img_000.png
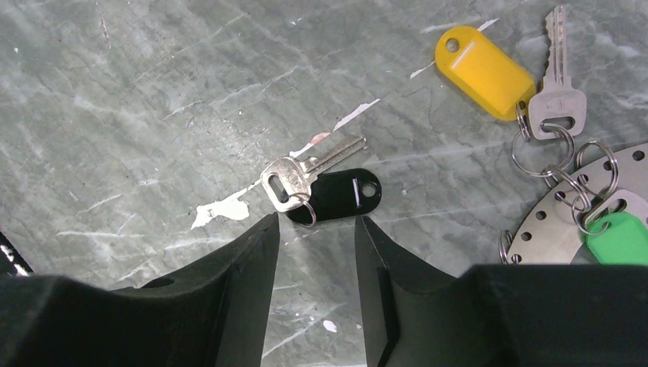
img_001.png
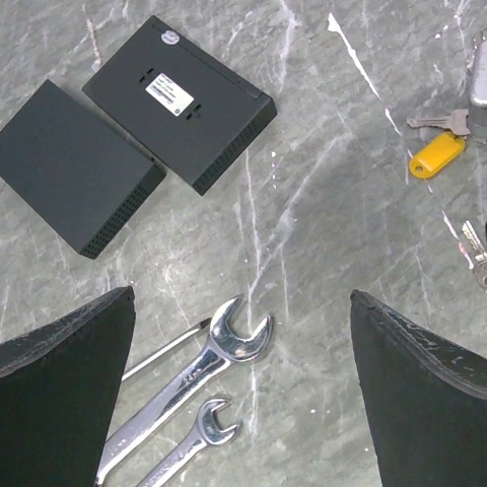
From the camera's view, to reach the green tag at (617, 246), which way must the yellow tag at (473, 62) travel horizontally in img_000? right
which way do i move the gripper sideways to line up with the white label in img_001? left
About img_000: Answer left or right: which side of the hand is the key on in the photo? left
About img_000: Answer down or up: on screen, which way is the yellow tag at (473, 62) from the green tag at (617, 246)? up
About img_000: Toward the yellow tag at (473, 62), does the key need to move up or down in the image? up
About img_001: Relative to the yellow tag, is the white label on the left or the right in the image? left
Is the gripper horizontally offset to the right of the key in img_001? no
